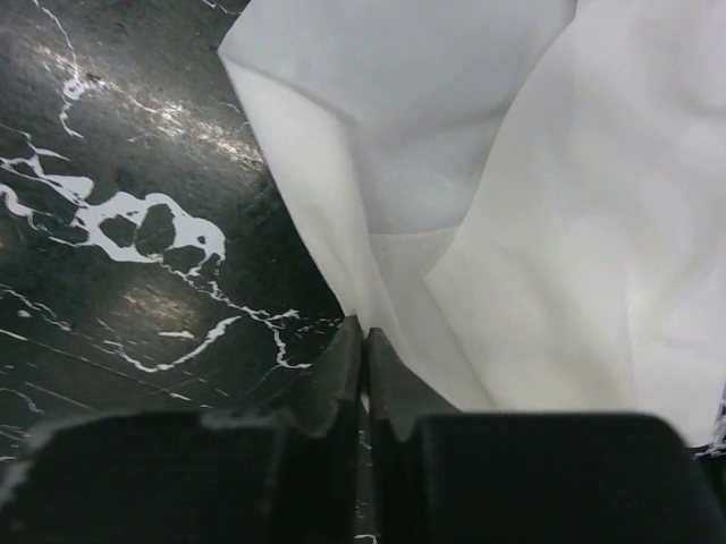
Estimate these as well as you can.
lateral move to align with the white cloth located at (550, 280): Right: 2.5in.
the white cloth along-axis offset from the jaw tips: 0.6in.
